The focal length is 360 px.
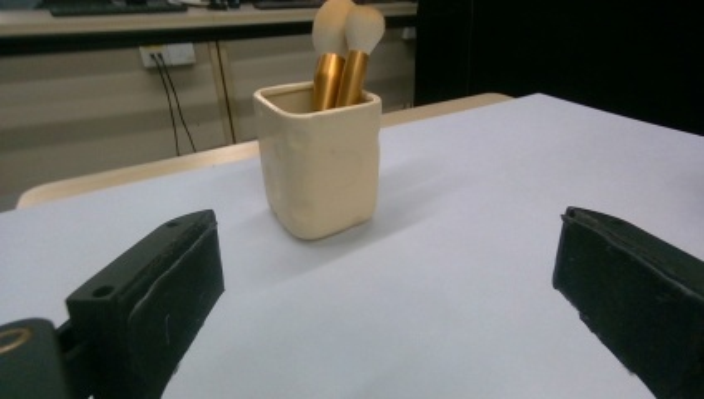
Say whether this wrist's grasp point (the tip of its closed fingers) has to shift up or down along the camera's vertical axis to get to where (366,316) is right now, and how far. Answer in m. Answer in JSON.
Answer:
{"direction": "down", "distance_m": 0.068}

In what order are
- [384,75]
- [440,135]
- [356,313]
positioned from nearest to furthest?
1. [356,313]
2. [440,135]
3. [384,75]

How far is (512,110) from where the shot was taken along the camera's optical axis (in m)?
0.590

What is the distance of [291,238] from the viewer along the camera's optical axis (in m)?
0.303

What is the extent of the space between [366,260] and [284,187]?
0.277 ft

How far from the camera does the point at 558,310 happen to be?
0.239 meters

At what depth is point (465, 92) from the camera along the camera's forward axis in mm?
1556

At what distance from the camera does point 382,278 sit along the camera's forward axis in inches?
10.36

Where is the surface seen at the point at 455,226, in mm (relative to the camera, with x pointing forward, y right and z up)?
(318, 91, -24)

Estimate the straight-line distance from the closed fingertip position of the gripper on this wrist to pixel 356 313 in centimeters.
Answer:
14.0

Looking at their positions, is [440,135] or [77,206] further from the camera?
[440,135]

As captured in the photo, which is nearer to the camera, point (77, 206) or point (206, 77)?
point (77, 206)

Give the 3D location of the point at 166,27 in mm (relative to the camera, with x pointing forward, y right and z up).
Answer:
(931, -484, 448)

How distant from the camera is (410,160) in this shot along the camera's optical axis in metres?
0.430

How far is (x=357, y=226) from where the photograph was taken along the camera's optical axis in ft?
1.041

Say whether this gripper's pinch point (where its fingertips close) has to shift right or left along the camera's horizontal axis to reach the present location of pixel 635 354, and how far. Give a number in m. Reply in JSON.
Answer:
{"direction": "right", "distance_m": 0.047}

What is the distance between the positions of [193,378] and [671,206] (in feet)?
1.428

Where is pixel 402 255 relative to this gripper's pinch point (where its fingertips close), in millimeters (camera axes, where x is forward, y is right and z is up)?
(172, 30, -36)

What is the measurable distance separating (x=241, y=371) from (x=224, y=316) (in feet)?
0.143

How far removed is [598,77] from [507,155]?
0.902 m

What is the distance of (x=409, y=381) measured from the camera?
196 mm

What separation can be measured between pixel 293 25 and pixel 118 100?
66.8cm

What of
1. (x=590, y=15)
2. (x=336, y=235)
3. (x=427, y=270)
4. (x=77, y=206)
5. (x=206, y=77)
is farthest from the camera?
(x=206, y=77)

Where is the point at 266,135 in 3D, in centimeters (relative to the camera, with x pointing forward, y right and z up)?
(27.5, -6.6, 4.9)

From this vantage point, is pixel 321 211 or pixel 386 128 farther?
pixel 386 128

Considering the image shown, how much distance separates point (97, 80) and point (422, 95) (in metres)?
1.182

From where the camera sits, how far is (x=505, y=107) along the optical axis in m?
0.607
